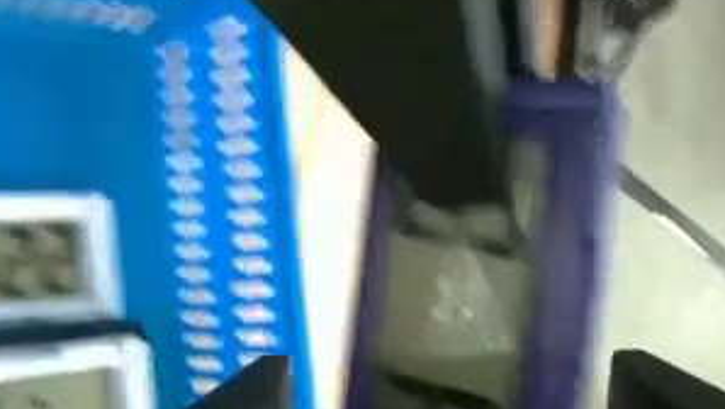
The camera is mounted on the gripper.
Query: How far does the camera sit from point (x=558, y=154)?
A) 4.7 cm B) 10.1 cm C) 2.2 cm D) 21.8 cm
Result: B
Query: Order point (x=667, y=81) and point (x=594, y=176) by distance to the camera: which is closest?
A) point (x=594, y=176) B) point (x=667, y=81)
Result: A
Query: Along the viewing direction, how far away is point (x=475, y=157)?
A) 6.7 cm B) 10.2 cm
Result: B
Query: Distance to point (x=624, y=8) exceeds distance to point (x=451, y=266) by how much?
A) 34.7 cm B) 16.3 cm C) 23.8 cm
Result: A
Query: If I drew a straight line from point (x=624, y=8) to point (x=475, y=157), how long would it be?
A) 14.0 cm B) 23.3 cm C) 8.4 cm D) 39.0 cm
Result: D
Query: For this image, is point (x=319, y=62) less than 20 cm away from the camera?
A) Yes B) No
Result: A
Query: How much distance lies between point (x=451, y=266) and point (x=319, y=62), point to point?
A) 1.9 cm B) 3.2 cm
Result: B
